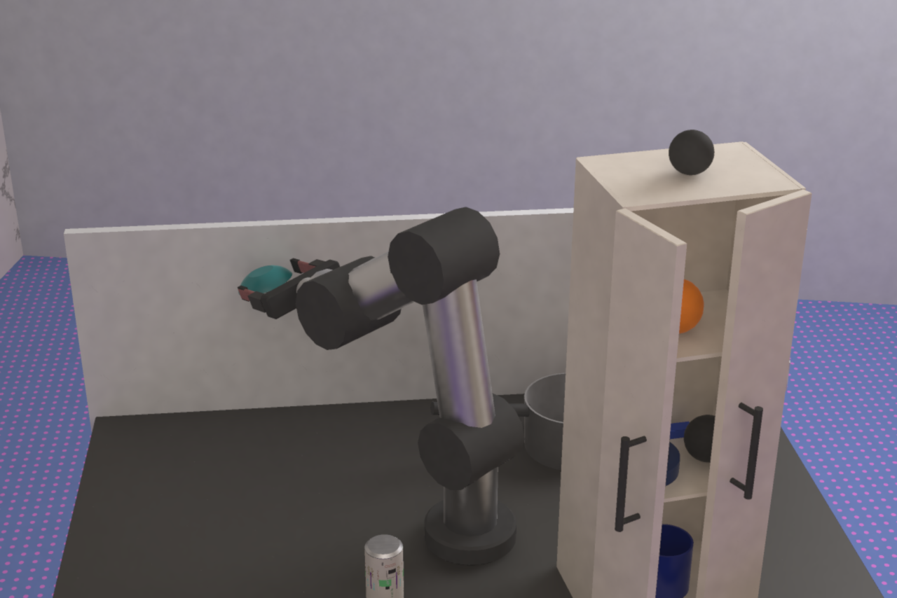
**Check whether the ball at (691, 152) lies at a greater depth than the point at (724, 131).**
No

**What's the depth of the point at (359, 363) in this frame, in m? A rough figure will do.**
2.4 meters

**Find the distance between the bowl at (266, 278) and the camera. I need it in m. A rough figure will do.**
2.2 meters

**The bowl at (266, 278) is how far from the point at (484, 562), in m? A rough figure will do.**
0.6 meters

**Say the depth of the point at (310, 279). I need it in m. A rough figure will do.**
2.1 meters

